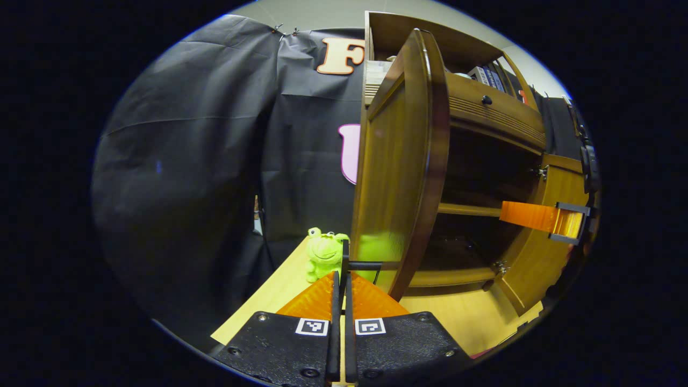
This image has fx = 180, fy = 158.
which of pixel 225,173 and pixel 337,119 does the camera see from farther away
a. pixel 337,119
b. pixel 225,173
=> a. pixel 337,119
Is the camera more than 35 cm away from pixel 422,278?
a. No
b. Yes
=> b. Yes
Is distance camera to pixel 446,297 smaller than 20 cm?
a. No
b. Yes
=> a. No
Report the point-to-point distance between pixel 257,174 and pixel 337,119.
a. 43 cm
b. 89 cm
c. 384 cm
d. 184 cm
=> a. 43 cm
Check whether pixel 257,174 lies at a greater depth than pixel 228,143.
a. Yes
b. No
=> a. Yes
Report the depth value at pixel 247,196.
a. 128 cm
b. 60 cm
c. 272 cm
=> b. 60 cm
